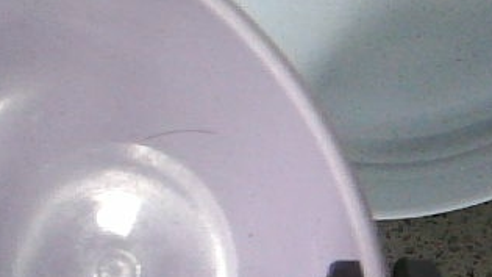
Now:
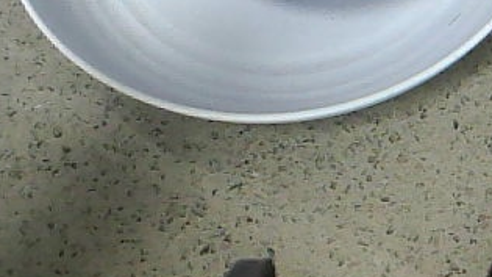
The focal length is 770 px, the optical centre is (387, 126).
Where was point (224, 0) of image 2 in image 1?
[332, 43]
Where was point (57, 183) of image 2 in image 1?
hidden
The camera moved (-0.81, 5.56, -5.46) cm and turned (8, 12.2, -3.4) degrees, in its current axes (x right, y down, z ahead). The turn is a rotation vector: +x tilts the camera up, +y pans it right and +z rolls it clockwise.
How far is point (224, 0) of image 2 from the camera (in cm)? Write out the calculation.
Same point in image 1: (332, 43)
Lens distortion: small
Without the rotation = (332, 43) rotated by (-8, -12.2, 3.4) degrees = (165, 142)
Disparity in y = 142 - 0 = 142 px
Pixels from centre = 142 - 126 = 16 px
Depth = (focal length · move down - pixels from centre · move ahead) / disparity = (770 · 5.56 - 16 · (-5.46)) / 142 = (4281.2 - (-87.36)) / 142 = 4368.56 / 142 = 30.8 cm
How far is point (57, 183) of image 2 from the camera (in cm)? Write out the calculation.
Same point in image 1: hidden, so can't triangulate
Depth by eye ≈ 28.6 cm
